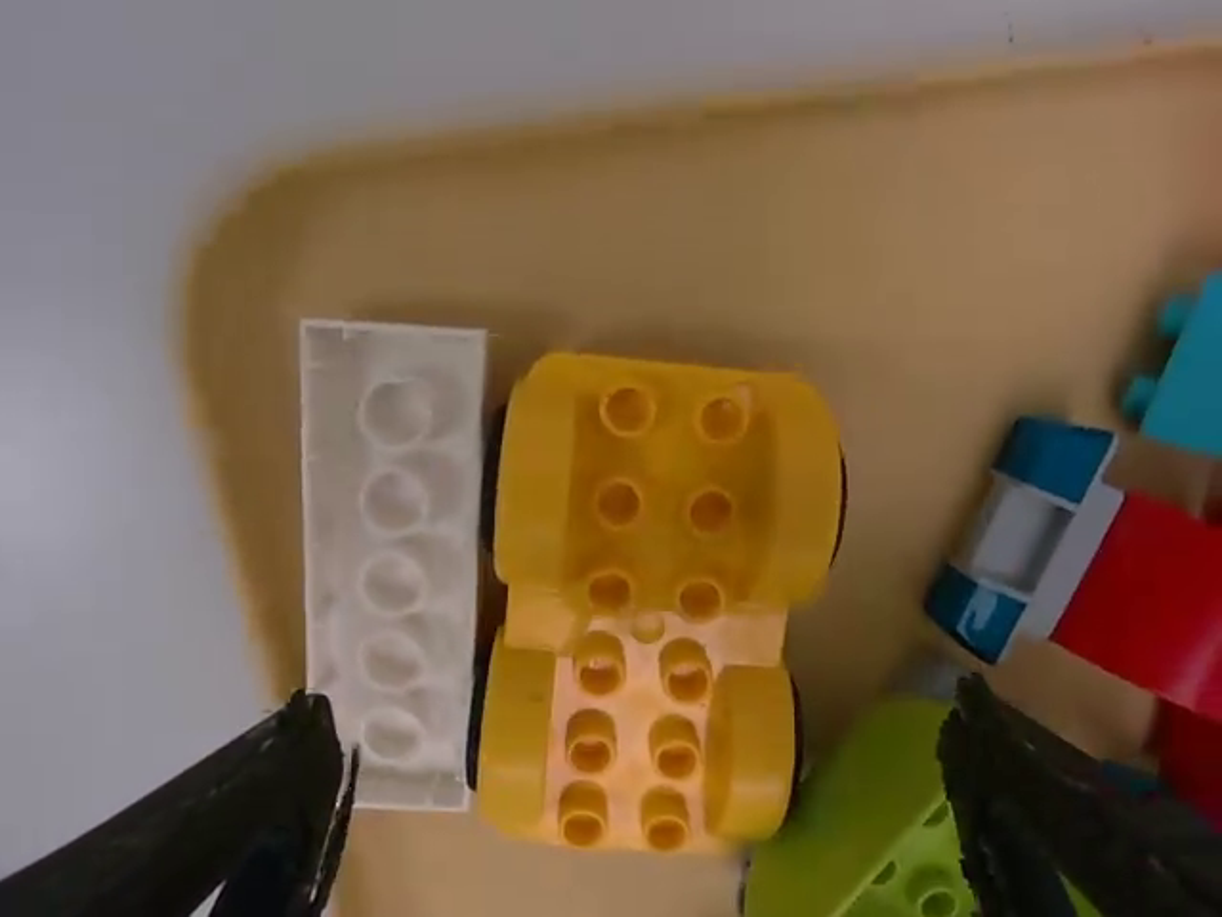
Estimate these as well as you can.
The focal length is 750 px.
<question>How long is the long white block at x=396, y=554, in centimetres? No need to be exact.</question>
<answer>9</answer>
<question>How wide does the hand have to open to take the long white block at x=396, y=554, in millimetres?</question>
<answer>33</answer>
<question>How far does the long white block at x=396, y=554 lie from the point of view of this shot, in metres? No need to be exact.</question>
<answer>0.14</answer>
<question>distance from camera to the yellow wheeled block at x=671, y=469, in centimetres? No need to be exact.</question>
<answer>13</answer>
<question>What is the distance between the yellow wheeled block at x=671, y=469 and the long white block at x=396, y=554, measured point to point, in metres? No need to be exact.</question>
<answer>0.05</answer>
